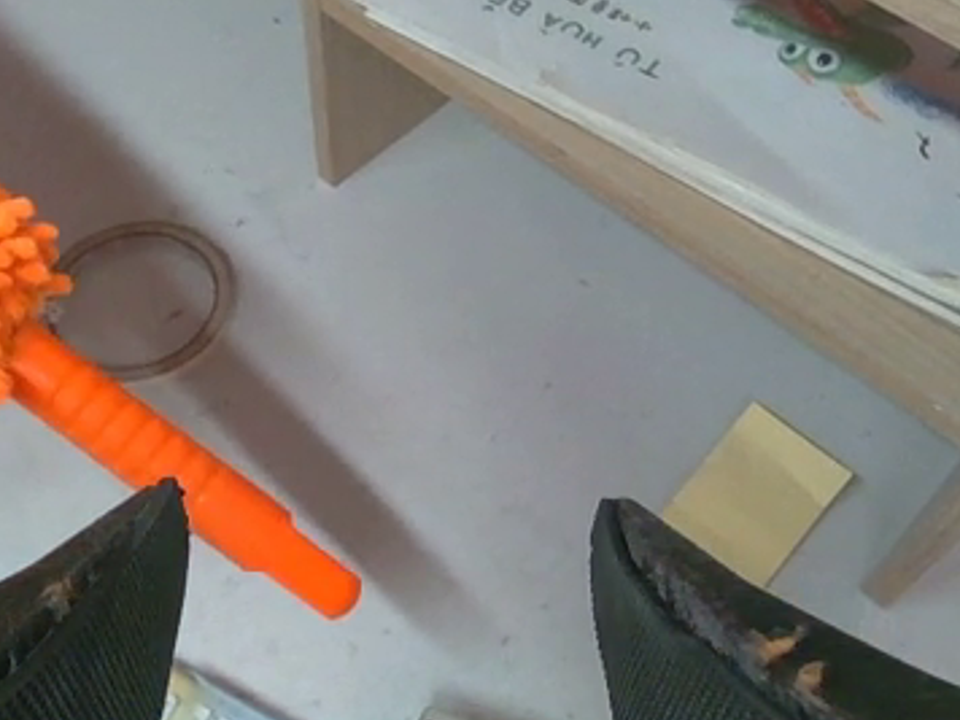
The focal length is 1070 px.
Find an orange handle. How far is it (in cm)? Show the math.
Location: (76, 403)
Endpoints: (13, 351), (353, 604)
Span in pixels = sqrt((353 - 13)**2 + (604 - 351)**2) = 424 px
Physical span ~ 13.3 cm
Depth = focal length * physical span / span in pixels = 1070 * 13.3 / 424 = 33.6 cm
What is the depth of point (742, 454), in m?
0.46
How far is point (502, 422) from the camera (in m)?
0.48
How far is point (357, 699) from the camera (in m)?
0.41
